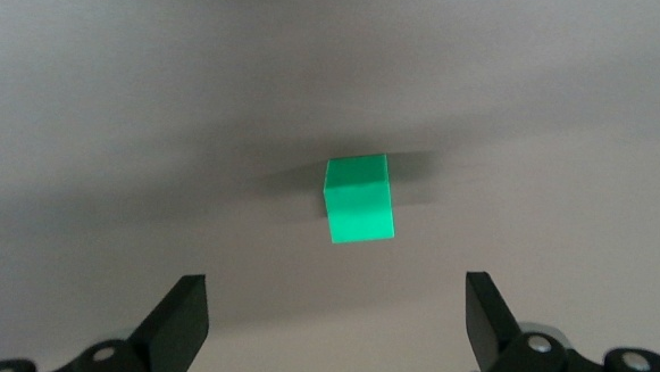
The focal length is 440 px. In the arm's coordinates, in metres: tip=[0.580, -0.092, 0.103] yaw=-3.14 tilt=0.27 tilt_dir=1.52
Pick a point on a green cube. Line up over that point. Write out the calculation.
Green cube: pixel (358, 198)
Going straight down, the gripper lands at: (347, 170)
Gap right in the image ≈ 0.006 m
Gap up in the image ≈ -0.011 m
Image right, in the arm's axes = (cos(yaw), sin(yaw)) = (cos(-3.14), sin(-3.14)) = (-1.000, -0.002)
Image up, in the arm's axes = (-sin(yaw), cos(yaw)) = (0.002, -1.000)
Move = gap right × image right + gap up × image up = 0.006 × (-1.000, -0.002) + (-0.011) × (0.002, -1.000) = (-0.006, 0.011) m
Target = tip + move = (0.580, -0.092) + (-0.006, 0.011) = (0.574, -0.081) m
Distance to move = √((-0.006)² + 0.011²) = 0.013 m
Lined up before moving (within 0.02 m)? 0.013 < 0.02, so yes
